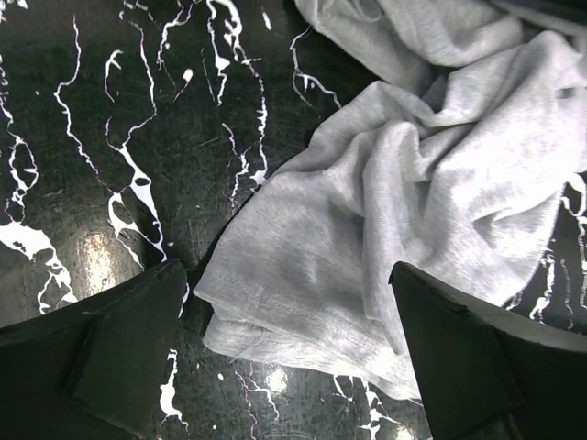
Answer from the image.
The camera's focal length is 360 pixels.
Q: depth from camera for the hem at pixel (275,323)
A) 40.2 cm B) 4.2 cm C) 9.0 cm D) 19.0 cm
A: D)
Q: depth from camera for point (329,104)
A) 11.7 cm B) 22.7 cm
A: B)
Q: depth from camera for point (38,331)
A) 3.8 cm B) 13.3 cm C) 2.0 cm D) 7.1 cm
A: D)
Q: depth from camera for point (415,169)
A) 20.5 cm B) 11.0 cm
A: A)
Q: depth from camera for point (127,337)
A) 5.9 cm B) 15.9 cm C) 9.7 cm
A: C)
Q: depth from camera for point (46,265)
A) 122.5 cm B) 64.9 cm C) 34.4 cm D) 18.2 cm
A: D)
